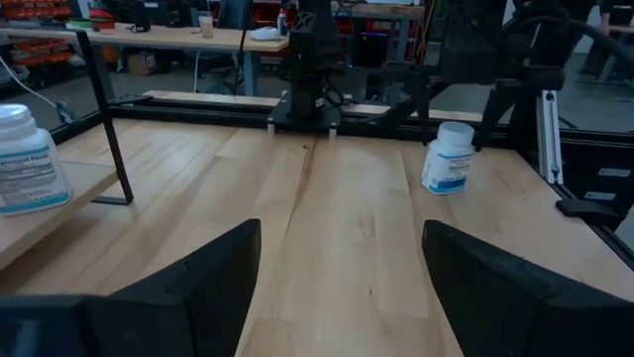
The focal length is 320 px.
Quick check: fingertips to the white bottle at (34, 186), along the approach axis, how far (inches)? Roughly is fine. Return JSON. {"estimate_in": 6}
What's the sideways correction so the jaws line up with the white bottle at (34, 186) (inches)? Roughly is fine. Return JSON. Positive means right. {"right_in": -10}
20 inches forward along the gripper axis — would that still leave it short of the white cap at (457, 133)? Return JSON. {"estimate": false}
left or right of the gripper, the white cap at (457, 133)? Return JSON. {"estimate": "right"}
